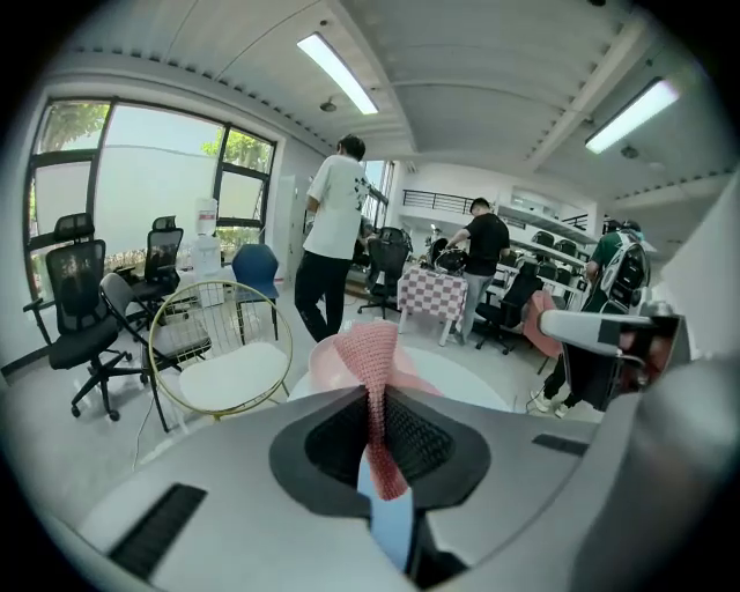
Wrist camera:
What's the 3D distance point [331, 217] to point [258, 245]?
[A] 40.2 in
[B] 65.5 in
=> A
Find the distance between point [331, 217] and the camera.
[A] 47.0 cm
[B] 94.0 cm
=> B
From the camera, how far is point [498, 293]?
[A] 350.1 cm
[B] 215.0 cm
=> B
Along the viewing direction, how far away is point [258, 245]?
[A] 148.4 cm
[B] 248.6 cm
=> A
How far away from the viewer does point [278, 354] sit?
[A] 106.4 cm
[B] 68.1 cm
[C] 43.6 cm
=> B
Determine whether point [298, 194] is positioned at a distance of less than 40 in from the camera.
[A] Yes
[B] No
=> B
